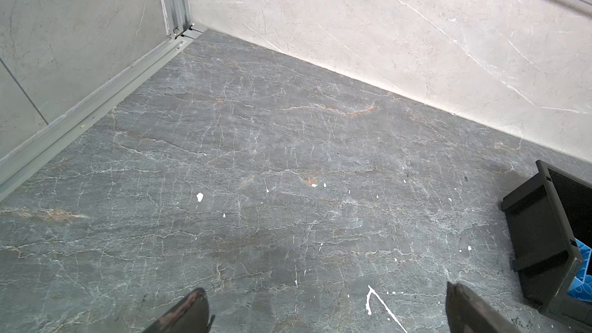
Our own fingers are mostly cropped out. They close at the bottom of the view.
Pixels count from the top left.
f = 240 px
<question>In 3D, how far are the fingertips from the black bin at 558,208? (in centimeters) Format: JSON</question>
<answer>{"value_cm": 32.8}</answer>
